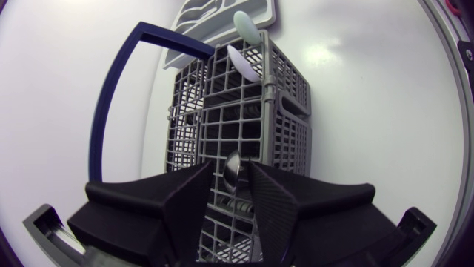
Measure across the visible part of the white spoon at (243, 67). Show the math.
Real span ≈ 3.1 cm
Edges: (227, 49), (256, 81)
Span in the image = √((256 - 227)² + (81 - 49)²) = 43 px
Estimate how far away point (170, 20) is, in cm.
74.2
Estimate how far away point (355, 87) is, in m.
0.165
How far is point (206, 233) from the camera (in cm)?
12.4
